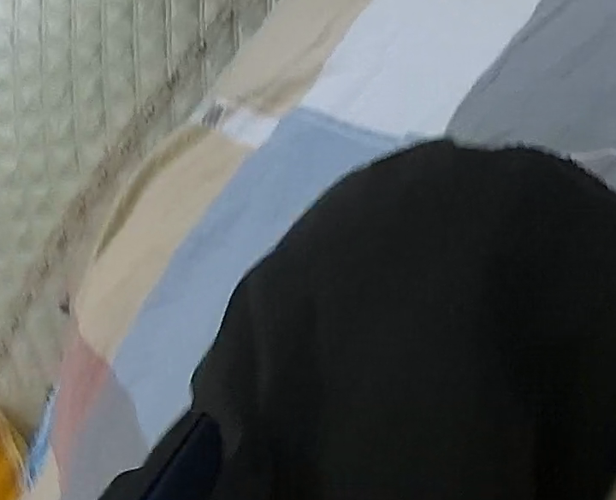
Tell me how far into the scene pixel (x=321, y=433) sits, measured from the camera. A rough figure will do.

12 cm.

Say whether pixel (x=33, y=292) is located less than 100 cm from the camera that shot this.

Yep.

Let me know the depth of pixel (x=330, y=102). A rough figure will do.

39 cm.

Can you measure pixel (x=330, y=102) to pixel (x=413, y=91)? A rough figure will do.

8 cm.

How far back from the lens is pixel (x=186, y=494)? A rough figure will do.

10 cm.

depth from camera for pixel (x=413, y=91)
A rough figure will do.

32 cm.

